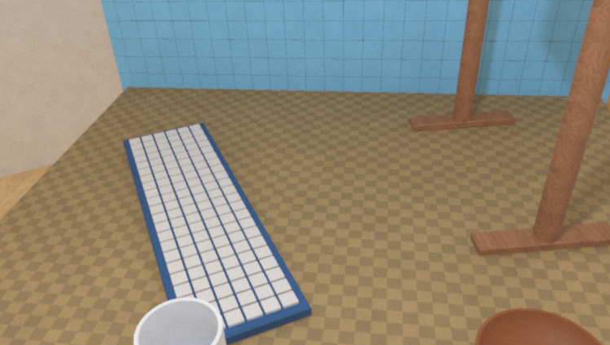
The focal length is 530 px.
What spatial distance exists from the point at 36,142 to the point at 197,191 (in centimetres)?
207.8

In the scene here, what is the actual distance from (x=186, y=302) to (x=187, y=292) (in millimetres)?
101

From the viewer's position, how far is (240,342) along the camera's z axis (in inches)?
20.07

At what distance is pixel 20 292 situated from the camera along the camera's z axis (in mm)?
575

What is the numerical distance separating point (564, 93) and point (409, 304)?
0.57 meters

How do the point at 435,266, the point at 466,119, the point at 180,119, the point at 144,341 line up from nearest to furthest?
the point at 144,341, the point at 435,266, the point at 466,119, the point at 180,119

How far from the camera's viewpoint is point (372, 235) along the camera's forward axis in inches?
24.98

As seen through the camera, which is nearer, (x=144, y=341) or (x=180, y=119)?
(x=144, y=341)

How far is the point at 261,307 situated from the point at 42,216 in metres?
0.35

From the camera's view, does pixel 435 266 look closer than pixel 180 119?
Yes

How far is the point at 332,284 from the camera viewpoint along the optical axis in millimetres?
570

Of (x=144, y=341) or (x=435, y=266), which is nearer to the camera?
(x=144, y=341)

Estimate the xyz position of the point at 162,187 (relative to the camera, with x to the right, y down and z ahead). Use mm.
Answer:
(-190, 21, 703)

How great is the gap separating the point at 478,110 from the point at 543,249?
0.35m

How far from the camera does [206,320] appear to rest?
17.82 inches

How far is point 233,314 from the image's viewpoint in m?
0.52

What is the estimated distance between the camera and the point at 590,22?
1.543 feet

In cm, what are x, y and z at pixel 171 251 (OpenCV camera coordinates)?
(-15.1, 9.0, 59.7)

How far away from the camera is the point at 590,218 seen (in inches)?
25.44

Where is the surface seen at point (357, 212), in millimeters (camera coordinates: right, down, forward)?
(66, 51, 672)

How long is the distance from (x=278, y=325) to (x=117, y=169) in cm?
39.1

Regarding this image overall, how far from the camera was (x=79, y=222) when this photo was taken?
67.5cm

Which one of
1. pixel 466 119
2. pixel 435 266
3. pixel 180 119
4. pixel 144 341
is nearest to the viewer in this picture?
pixel 144 341
